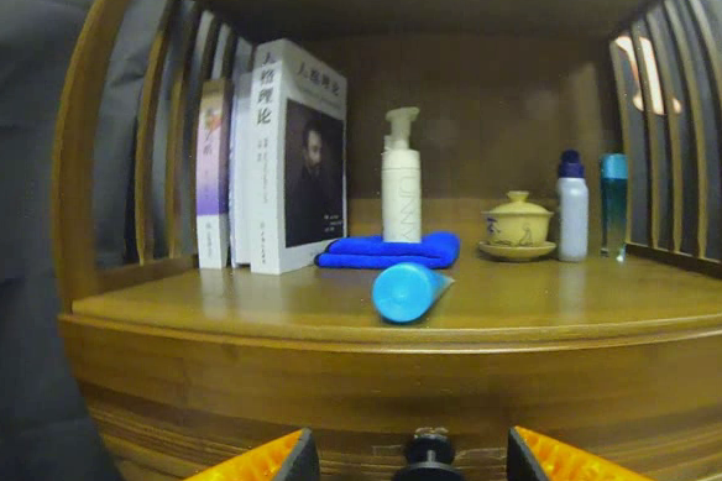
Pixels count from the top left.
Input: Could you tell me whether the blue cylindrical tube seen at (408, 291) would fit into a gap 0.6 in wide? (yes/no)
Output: no
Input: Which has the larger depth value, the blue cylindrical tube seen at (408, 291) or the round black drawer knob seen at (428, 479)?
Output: the blue cylindrical tube
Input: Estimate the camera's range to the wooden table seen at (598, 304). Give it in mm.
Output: approx. 241 mm
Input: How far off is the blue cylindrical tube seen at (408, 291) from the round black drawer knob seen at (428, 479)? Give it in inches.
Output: approx. 4.2 in
